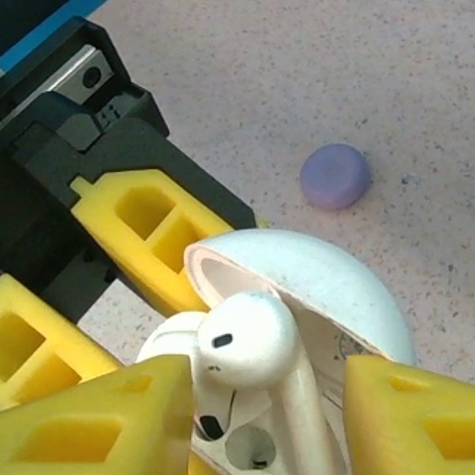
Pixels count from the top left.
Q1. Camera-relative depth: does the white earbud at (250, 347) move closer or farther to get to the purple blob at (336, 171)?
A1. farther

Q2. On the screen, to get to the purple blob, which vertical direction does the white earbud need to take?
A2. up

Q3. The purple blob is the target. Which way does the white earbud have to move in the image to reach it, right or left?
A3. right

